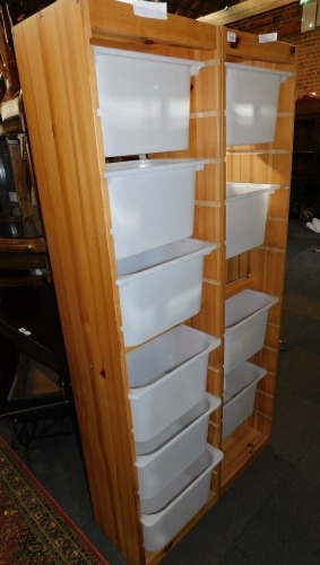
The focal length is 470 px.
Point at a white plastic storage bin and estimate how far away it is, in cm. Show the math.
Position in the image: (167, 379)
Endpoints: (135, 439), (195, 330)
Apparent size = √((195 - 135)² + (439 - 330)²) = 124 px
True size ≈ 33.0 cm
Depth = focal length · true size / apparent size = 470 · 33.0 / 124 = 125.1 cm
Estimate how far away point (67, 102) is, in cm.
91.2
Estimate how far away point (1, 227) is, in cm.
167.5
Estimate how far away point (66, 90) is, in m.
0.905
